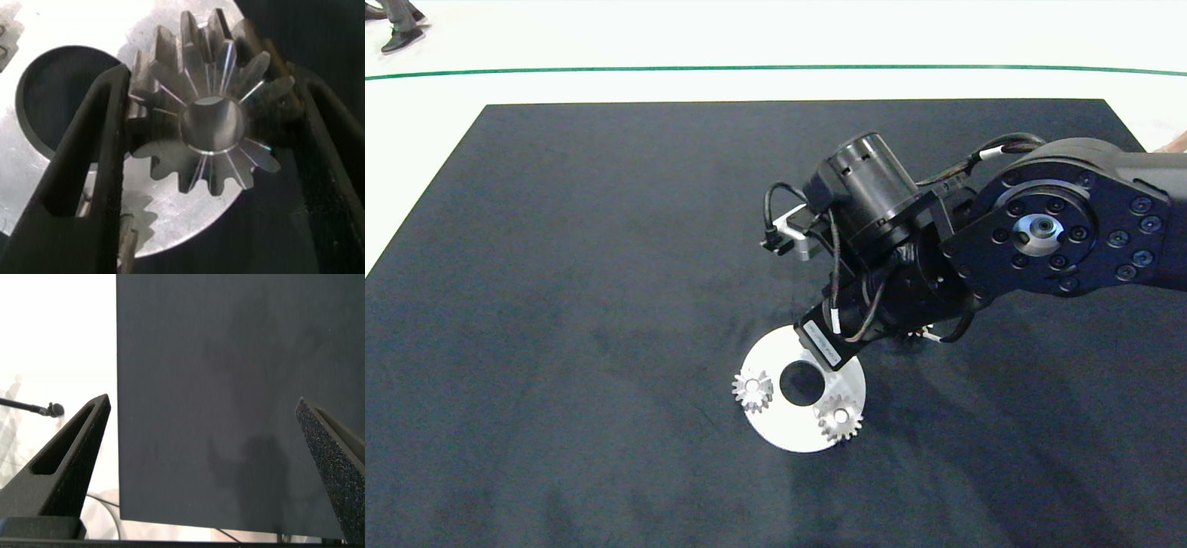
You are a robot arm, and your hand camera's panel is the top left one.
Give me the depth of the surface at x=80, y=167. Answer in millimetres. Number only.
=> 91
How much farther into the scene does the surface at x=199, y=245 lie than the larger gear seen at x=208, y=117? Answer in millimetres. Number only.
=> 95
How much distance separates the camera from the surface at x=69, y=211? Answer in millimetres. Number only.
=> 87
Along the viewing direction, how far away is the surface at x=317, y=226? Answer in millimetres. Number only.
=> 96
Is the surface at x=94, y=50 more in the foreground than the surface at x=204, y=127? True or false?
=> False
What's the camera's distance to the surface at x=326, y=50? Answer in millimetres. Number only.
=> 159
